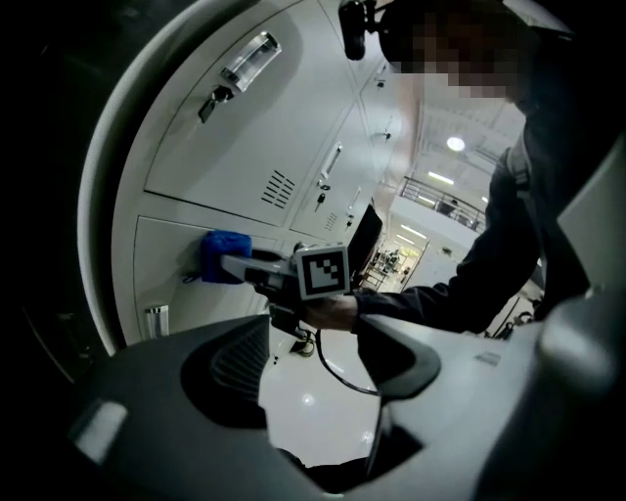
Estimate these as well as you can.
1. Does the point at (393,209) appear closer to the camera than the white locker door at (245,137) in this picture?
no
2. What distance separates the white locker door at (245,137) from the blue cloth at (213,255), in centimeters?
17.6 centimeters
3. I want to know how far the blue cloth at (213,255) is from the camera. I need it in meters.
0.191 meters
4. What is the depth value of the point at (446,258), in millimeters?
2965 millimeters
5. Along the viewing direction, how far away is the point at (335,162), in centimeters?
36.9 centimeters
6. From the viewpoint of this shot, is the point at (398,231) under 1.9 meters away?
no
